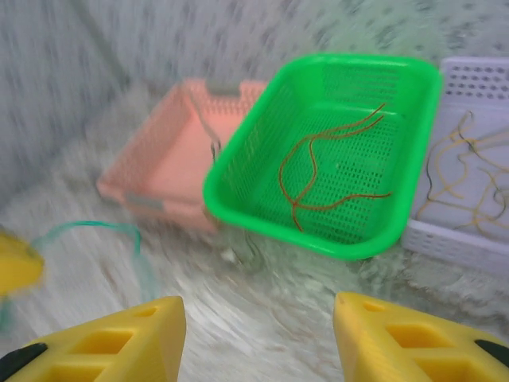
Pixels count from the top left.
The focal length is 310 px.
Which way must you shift to be aligned with the green basket at (238, 179): left or right? -> Left.
Question for the scene: gripper goes 190 millimetres ahead in its facing direction — is the green basket at (238, 179) still beyond it? -> Yes.
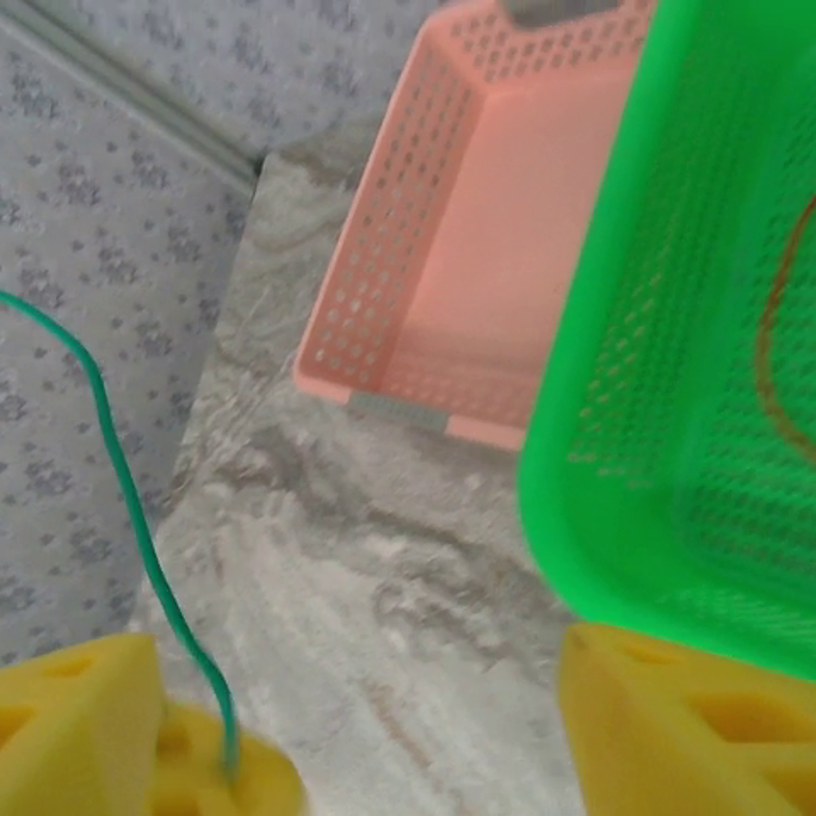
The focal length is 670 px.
Which way must you shift to be aligned with the green basket at (723, 340): left or right? -> Right.
Question for the scene: gripper goes 400 millimetres ahead in its facing direction — is the green basket at (723, 340) still beyond it? -> No.
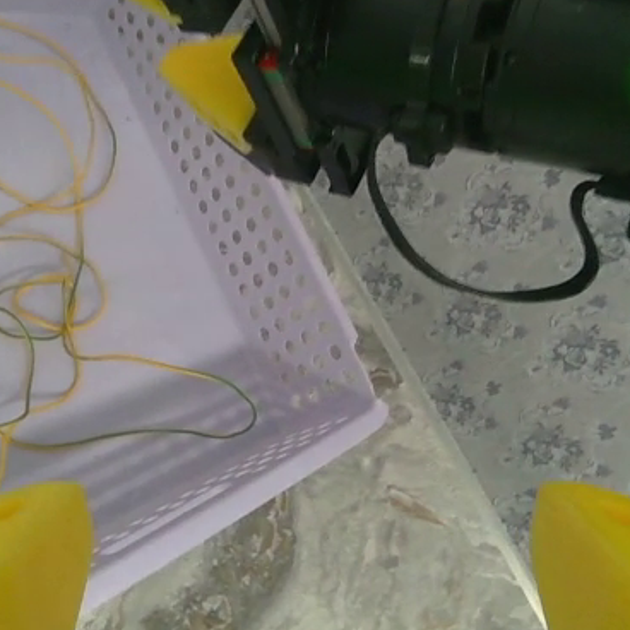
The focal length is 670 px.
Which way must you shift to be aligned with the lavender basket at (259, 249): left or right? -> Left.
Question for the scene: gripper goes 100 millimetres ahead in its facing direction — is the lavender basket at (259, 249) still beyond it? -> Yes.
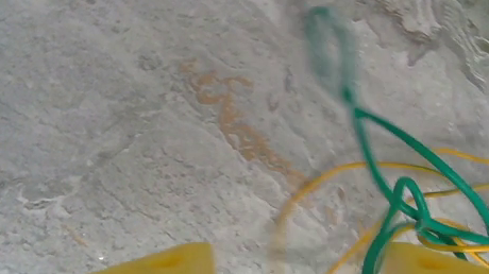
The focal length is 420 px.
Which way must you shift to be aligned with the main knot at (425, 215): left or right? -> Right.
Question for the scene: gripper goes 100 millimetres ahead in its facing direction — is the main knot at (425, 215) still beyond it? -> No.
